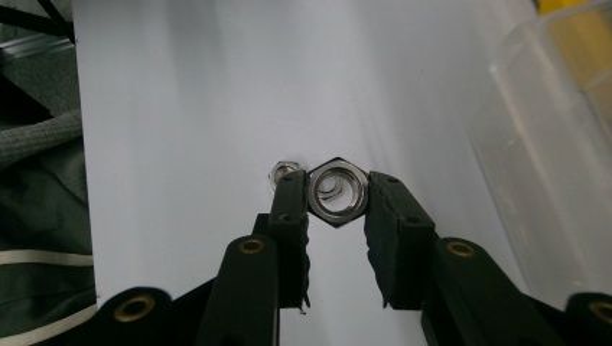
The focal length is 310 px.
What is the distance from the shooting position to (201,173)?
0.217 meters

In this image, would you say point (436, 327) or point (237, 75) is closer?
point (436, 327)

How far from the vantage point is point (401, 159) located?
20.2cm

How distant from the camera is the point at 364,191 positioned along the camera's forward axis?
9.1 cm

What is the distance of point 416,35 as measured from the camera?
224 mm

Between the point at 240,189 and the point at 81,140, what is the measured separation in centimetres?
21.9

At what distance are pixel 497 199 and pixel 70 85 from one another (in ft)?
3.957

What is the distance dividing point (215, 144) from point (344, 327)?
5.70 inches

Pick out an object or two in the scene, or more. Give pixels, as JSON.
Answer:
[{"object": "shiny hex nut", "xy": [337, 191]}]

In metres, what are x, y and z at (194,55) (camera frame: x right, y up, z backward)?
(-0.086, 0.091, -0.243)

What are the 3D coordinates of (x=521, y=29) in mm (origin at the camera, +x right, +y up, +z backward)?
(71, 47, -103)

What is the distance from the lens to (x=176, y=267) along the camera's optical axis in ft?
0.663

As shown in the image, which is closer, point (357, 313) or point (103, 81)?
point (357, 313)

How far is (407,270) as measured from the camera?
7.3cm

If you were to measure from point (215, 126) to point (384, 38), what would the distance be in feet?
0.451

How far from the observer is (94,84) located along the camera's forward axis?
9.71 inches

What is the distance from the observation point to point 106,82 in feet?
0.806

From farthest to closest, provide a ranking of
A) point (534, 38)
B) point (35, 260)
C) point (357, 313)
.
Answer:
point (35, 260) → point (357, 313) → point (534, 38)
